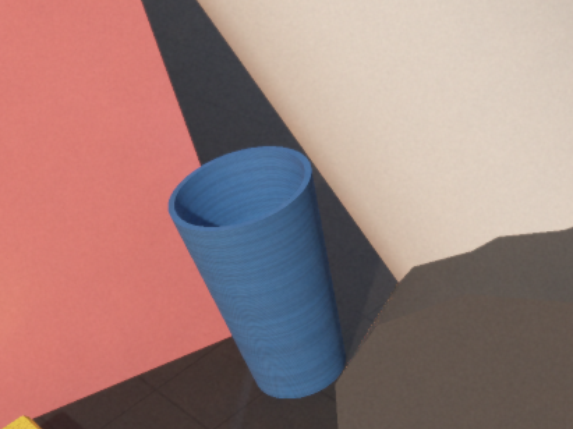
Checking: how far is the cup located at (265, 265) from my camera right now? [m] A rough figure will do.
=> 0.50
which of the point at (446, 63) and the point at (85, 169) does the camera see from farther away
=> point at (85, 169)
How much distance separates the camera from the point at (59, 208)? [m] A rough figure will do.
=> 0.55
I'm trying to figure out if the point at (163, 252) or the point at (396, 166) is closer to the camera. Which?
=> point at (396, 166)
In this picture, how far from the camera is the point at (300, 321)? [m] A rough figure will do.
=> 0.53
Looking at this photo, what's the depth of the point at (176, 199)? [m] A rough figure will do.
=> 0.52
